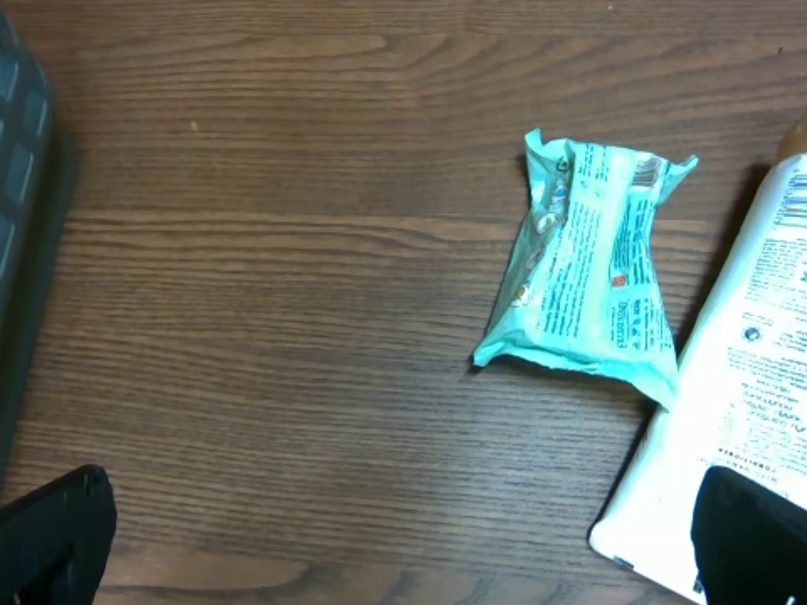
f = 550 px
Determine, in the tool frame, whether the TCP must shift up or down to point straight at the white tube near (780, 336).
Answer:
down
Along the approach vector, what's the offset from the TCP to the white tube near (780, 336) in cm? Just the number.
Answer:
11.2
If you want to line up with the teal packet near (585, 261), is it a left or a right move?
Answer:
right
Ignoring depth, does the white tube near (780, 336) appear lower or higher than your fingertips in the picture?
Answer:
higher
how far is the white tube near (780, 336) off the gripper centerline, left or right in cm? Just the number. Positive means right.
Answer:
14.9
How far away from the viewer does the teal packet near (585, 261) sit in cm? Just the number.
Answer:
22.9
